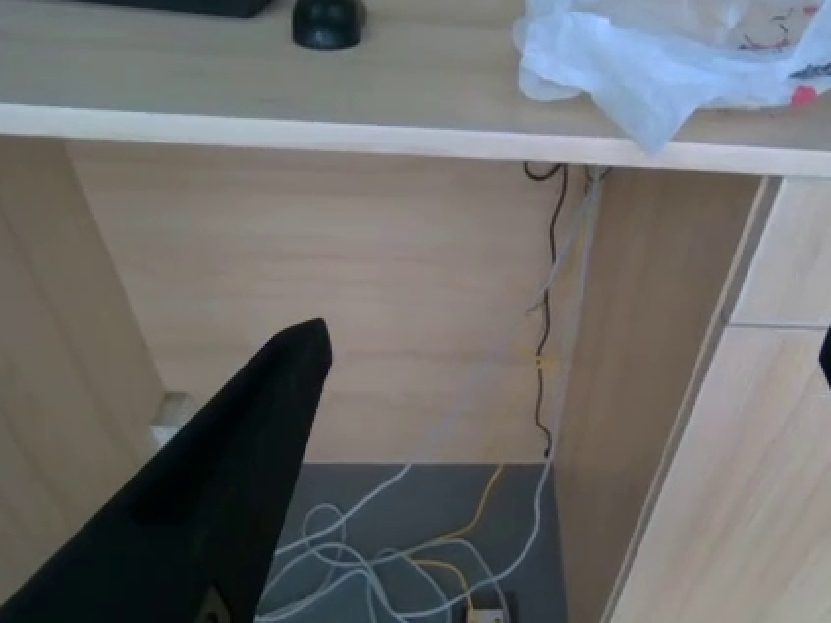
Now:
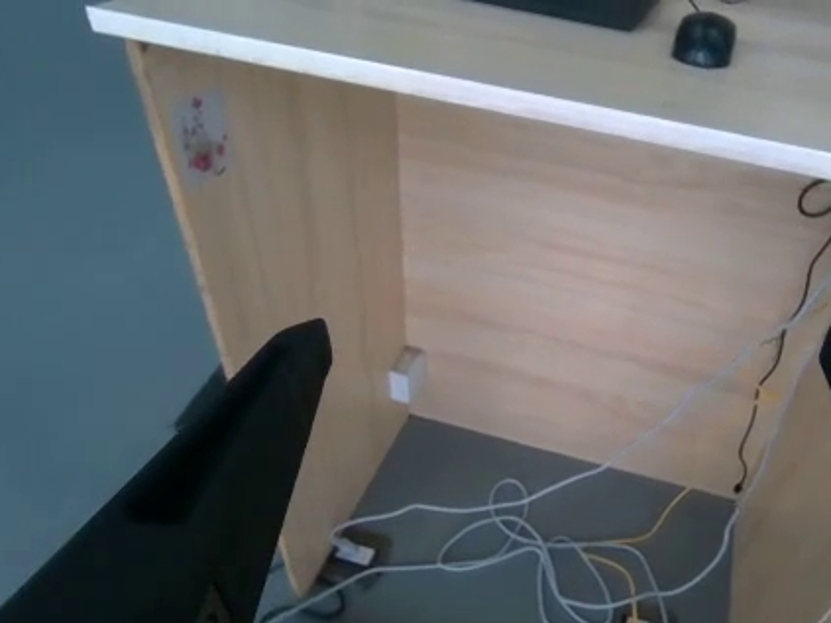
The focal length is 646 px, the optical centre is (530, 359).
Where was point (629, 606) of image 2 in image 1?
[465, 600]
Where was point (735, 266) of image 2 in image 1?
[482, 241]
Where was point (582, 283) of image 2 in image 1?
[334, 288]
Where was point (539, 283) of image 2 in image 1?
[289, 297]
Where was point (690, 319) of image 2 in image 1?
[455, 302]
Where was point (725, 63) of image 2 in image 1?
[354, 42]
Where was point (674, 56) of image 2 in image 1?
[295, 40]
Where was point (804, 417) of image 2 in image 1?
[581, 375]
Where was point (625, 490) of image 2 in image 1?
[443, 483]
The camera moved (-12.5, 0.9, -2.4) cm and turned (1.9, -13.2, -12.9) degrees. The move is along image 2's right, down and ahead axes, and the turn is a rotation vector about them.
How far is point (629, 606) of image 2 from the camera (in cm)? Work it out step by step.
Same point in image 1: (465, 600)
Lens distortion: small
Corrected for the turn = (465, 600) rotated by (-1.9, 13.2, 12.9) degrees = (558, 619)
Parallax in x = 558 - 629 = -71 px
Pixels from centre = 558 - 530 = 28 px
Depth = (focal length * move right - pixels from centre * move ahead) / parallax = (646 * (-12.5) - 28 * (-2.4)) / (-71) = (-8075 - (-67.2)) / (-71) = -8007.8 / (-71) = 112.8 cm
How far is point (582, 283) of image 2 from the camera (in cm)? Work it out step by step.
Same point in image 1: (334, 288)
Lens distortion: small
Corrected for the turn = (334, 288) rotated by (-1.9, 13.2, 12.9) degrees = (505, 288)
Parallax in x = 505 - 582 = -77 px
Pixels from centre = 505 - 530 = -25 px
Depth = (focal length * move right - pixels from centre * move ahead) / parallax = (646 * (-12.5) - (-25) * (-2.4)) / (-77) = (-8075 - 60) / (-77) = -8135 / (-77) = 105.6 cm
